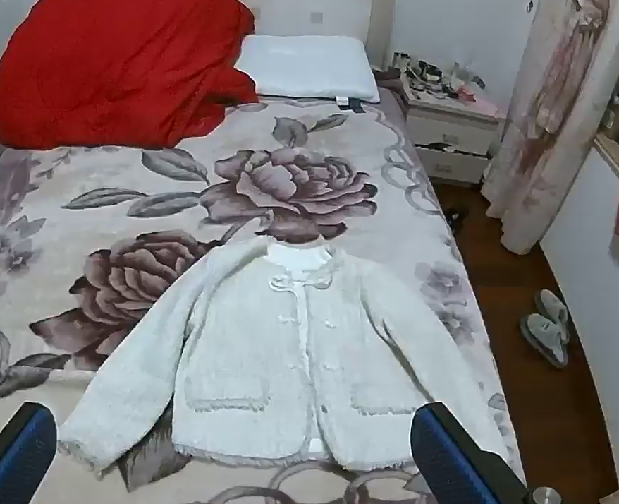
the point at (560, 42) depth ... 125 centimetres.
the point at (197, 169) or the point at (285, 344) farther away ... The point at (197, 169).
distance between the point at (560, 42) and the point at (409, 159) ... 78 centimetres.
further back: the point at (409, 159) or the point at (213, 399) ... The point at (409, 159).
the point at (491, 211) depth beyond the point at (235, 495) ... 132 centimetres.
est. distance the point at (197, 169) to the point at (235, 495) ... 89 centimetres.
